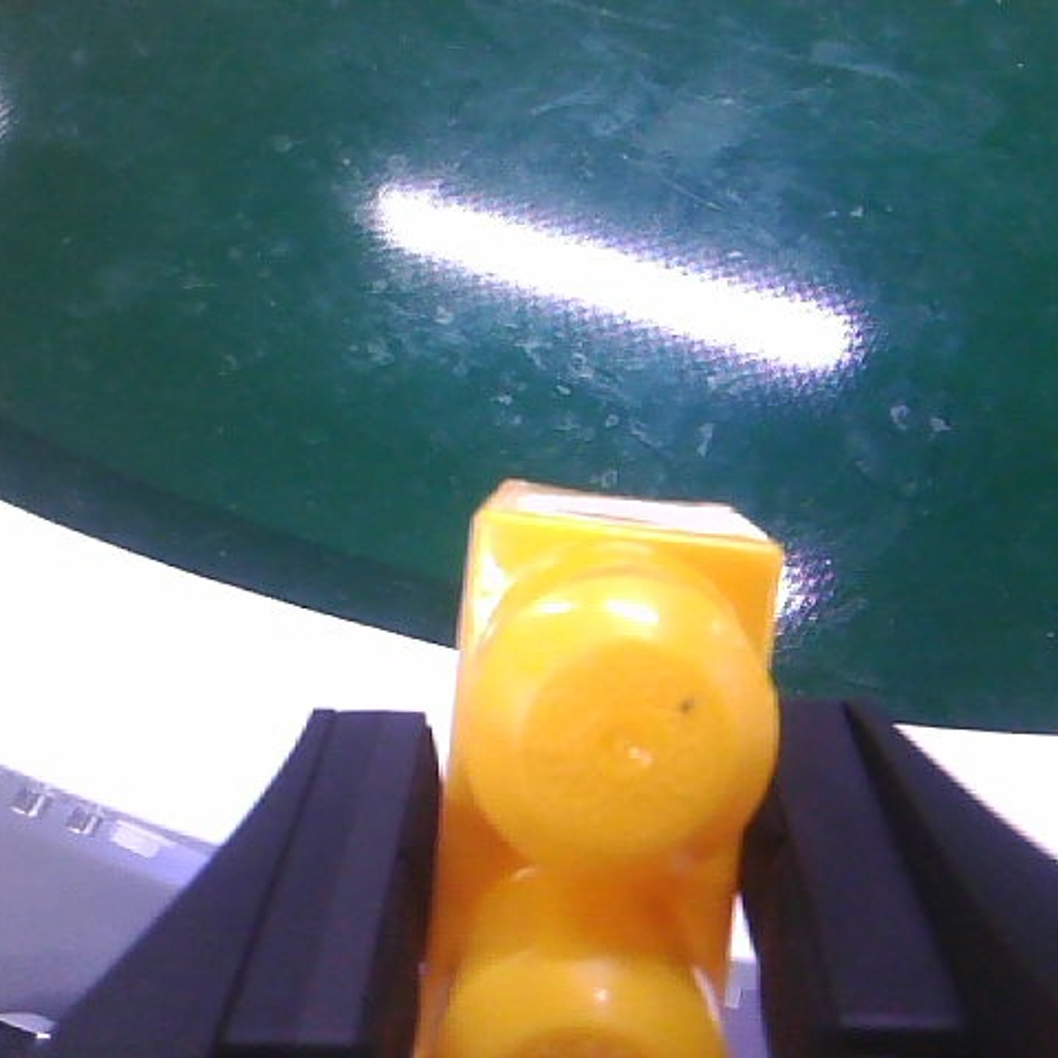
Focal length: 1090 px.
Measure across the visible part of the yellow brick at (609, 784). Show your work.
Real size ≈ 2.9 cm
Opposite edges: (448, 767), (761, 801)
Size in pixels = sqrt((761 - 448)^2 + (801 - 767)^2) = 315 px
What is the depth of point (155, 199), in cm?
37.8
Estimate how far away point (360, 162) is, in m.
0.393
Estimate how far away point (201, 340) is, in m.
0.355
